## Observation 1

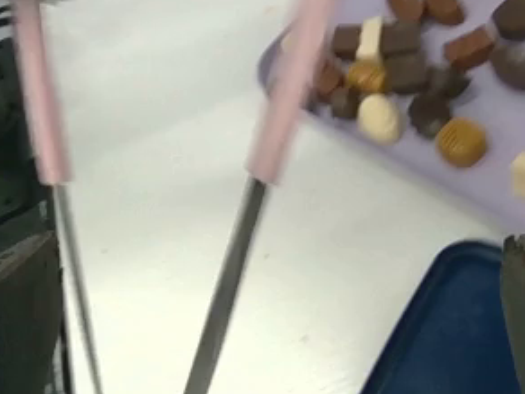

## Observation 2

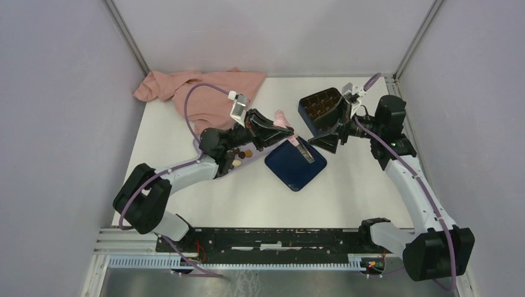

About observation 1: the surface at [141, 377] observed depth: 48.8cm
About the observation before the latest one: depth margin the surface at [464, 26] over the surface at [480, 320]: 11.0cm
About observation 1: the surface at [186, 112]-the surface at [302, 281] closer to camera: the surface at [302, 281]
